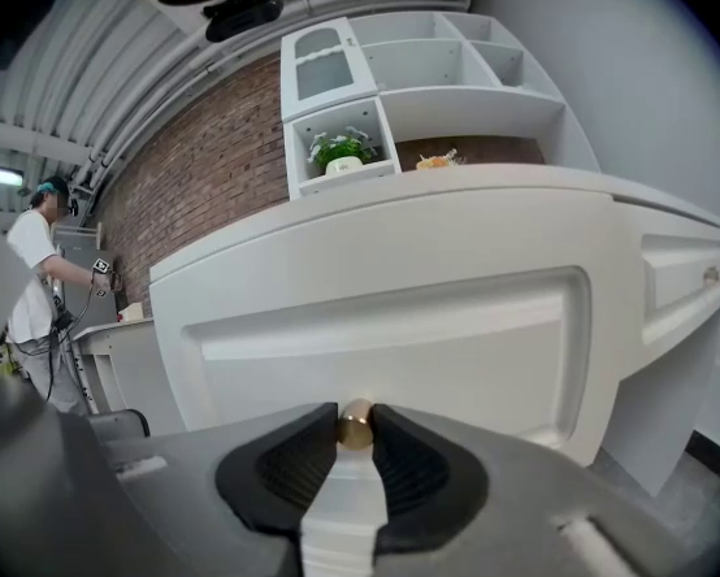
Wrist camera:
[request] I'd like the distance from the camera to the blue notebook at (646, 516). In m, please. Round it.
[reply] No blue notebook in this image
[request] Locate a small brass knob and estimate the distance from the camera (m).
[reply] (358, 426), 0.09 meters
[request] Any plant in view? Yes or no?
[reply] Yes
